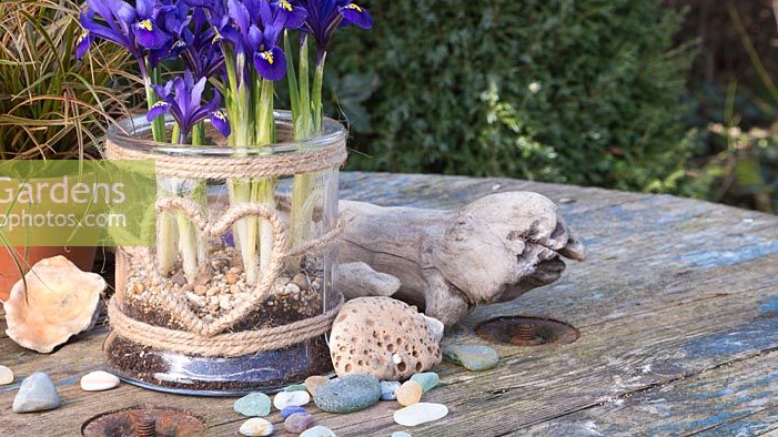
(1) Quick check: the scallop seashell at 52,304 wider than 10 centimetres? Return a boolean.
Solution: false
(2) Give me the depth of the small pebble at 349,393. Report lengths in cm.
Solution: 102.8 centimetres
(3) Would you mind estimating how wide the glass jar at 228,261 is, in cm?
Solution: 18.1 centimetres
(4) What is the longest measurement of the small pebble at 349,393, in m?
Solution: 0.043 metres
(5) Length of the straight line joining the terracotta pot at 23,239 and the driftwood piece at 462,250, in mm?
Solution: 325 millimetres
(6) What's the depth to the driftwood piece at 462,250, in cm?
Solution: 116.0 centimetres
